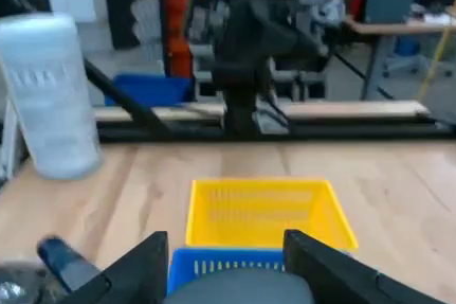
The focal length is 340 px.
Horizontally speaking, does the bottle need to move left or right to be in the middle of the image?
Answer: right
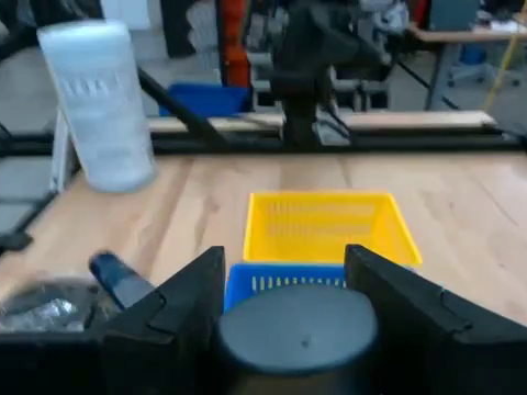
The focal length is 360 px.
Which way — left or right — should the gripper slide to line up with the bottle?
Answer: left
